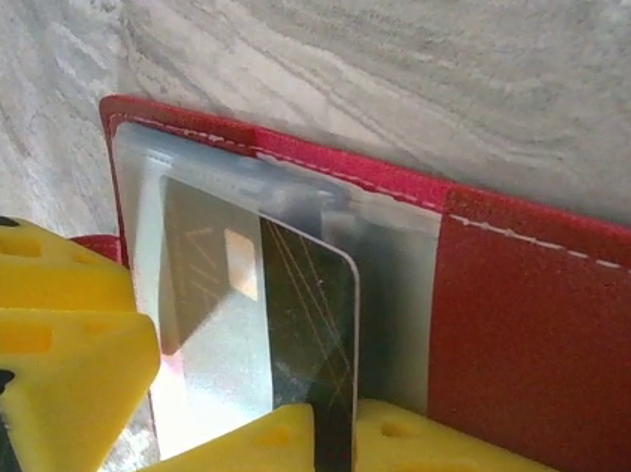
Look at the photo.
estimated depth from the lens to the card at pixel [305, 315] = 0.090 m
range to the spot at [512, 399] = 0.073 m
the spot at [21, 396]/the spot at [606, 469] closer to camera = the spot at [606, 469]
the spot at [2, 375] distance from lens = 0.100 m
